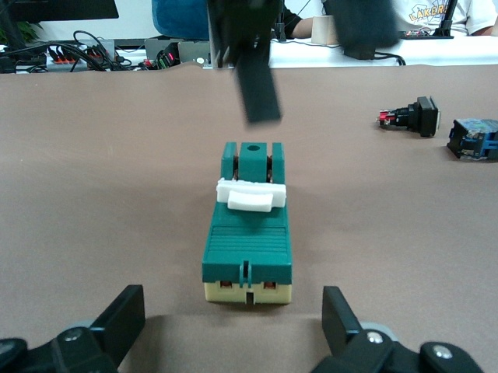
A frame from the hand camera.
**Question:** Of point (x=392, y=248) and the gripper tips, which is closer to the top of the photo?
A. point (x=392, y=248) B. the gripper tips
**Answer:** A

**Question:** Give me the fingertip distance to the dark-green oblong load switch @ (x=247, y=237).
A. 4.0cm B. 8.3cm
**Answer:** A

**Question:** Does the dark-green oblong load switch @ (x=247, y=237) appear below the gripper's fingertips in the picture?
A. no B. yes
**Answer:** A

